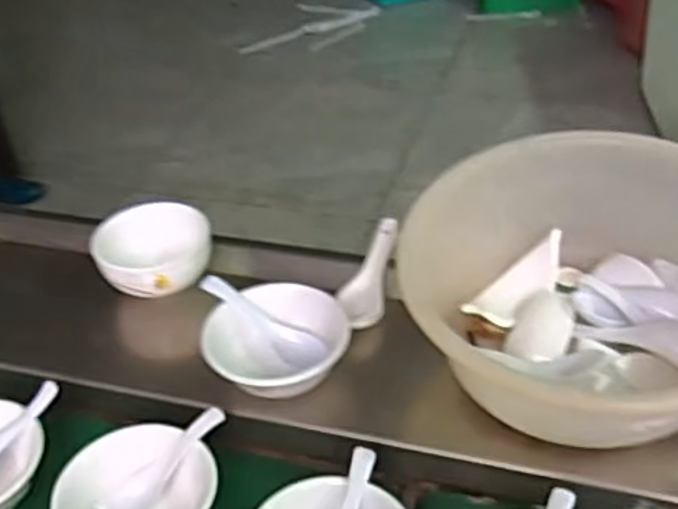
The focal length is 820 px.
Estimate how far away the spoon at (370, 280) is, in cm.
69.9
